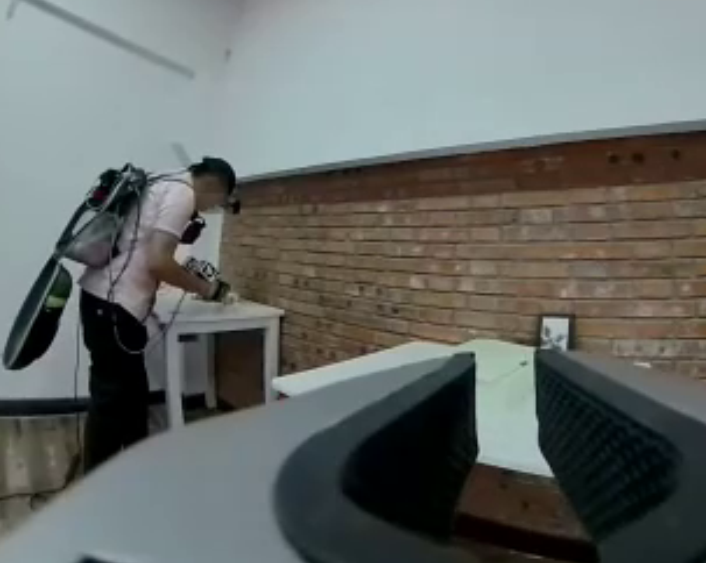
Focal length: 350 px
<question>Along the viewing direction, how far away is pixel (208, 150) in cm? Write numbers in words.</question>
<answer>two hundred forty-one centimetres</answer>
<question>So how far away from us is pixel (434, 271) in this picture in cm? Write numbers in words.</question>
<answer>one hundred twenty-nine centimetres</answer>
<question>I need to know which is nearer the camera, pixel (534, 194) or pixel (283, 252).</question>
<answer>pixel (534, 194)</answer>
<question>Distance of pixel (565, 187) from camera < 130 centimetres? Return a boolean.</question>
<answer>true</answer>
<question>Of the two, pixel (502, 59) and pixel (192, 126), which one is farther back?</question>
<answer>pixel (192, 126)</answer>
